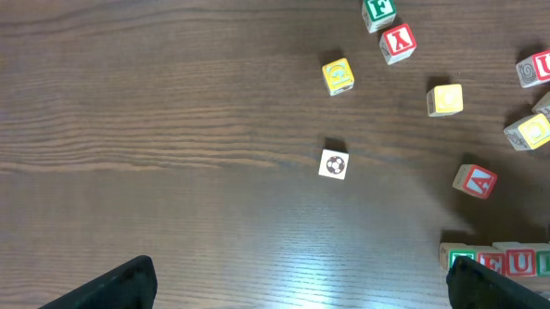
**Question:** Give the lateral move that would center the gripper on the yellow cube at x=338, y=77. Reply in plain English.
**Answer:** 4.6 cm to the right.

